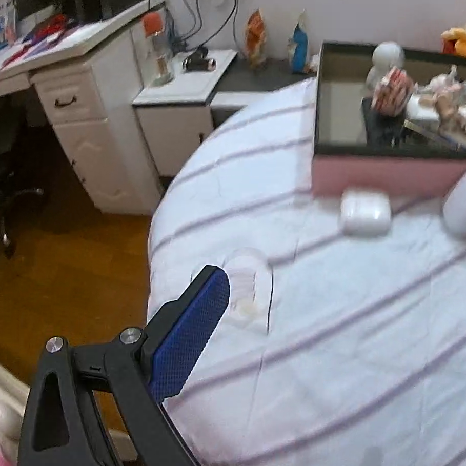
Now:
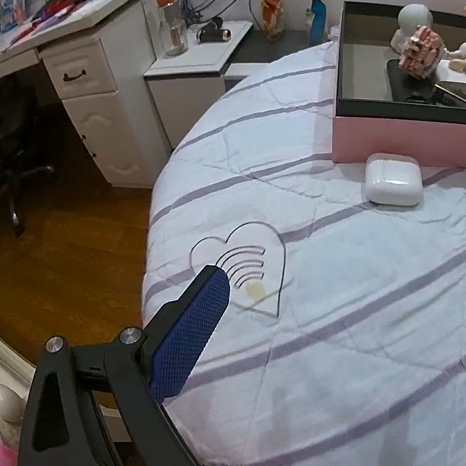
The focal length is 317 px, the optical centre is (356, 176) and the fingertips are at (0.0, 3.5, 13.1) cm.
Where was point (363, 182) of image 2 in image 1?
[339, 214]
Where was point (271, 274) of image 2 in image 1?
[261, 295]
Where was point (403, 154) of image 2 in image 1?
[375, 188]
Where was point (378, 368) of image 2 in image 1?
[355, 373]
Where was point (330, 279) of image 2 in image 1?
[312, 299]
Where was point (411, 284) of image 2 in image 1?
[381, 301]
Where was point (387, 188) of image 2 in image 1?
[360, 221]
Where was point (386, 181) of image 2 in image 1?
[358, 214]
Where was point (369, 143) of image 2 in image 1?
[344, 178]
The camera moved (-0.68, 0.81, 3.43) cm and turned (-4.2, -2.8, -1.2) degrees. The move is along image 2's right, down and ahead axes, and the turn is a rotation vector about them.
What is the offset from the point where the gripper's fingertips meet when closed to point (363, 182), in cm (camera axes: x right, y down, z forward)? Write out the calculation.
Match in image 1: (339, 214)
Lens distortion: small
Without the rotation = (339, 214) rotated by (4.2, 2.8, 1.2) degrees = (354, 190)
Shift in x = 354 - 363 = -9 px, too small to triangulate
Depth by eye ≈ 24.2 cm
Right of the camera = (x - centre x) * depth / focal length = (363 - 356) * 24.2 / 317 = 0.5 cm
Down from the camera = (y - centre y) * depth / focal length = (182 - 176) * 24.2 / 317 = 0.5 cm
Offset = (right, down, depth) - fingertips = (0.5, 0.5, 24.2) - (0.0, 3.5, 13.1) = (0.5, -3.0, 11.1) cm
Would closing now pinch that exact spot? no
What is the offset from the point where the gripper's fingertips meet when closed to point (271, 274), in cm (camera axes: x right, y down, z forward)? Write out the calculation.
Match in image 1: (261, 295)
Lens distortion: too large to triangulate
Depth by eye ≈ 18.4 cm
Right of the camera ≈ -5.3 cm
Down from the camera ≈ 6.0 cm
Offset = (right, down, depth) - fingertips = (-5.3, 6.0, 18.4) - (0.0, 3.5, 13.1) = (-5.3, 2.5, 5.3) cm
Would closing now pinch that exact spot? no
